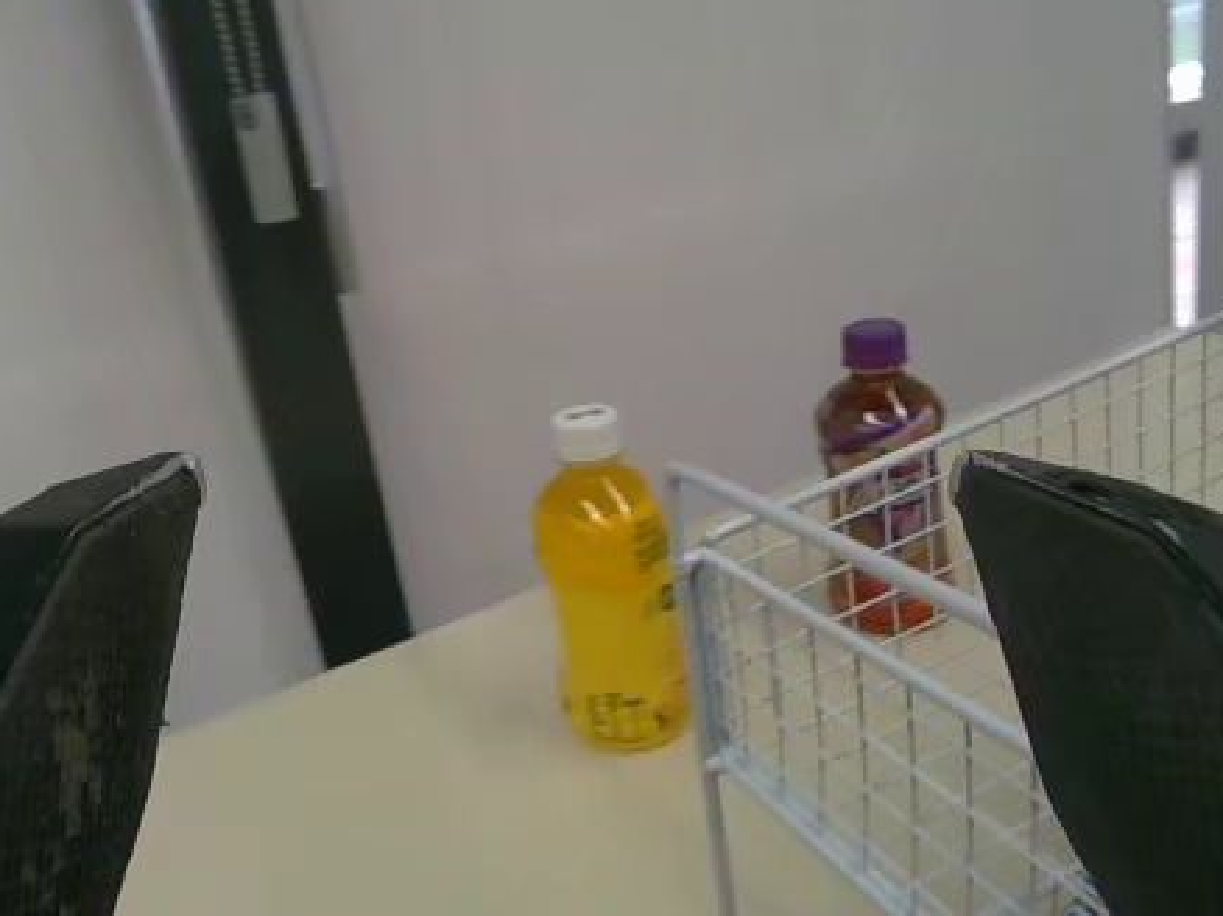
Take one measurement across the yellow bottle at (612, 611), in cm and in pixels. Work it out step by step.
Actual size ~ 15.7 cm
Endpoints: (579, 409), (636, 751)
Size in pixels = sqrt((636 - 579)**2 + (751 - 409)**2) = 347 px
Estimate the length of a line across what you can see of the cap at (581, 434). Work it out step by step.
Actual size ~ 2.8 cm
Endpoints: (553, 438), (619, 429)
Size in pixels = sqrt((619 - 553)**2 + (438 - 429)**2) = 67 px
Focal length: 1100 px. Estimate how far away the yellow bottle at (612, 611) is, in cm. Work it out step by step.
Depth = focal length * actual size / size in pixels = 1100 * 15.7 / 347 = 49.8 cm
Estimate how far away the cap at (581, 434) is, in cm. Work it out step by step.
Depth = focal length * actual size / size in pixels = 1100 * 2.8 / 67 = 46.0 cm
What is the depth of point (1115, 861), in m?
0.078
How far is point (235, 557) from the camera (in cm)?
71.4
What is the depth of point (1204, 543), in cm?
7.3
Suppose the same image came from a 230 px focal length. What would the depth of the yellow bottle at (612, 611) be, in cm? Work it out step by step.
Depth = focal length * actual size / size in pixels = 230 * 15.7 / 347 = 10.4 cm
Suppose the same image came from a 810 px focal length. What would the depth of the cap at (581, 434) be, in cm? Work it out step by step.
Depth = focal length * actual size / size in pixels = 810 * 2.8 / 67 = 33.9 cm
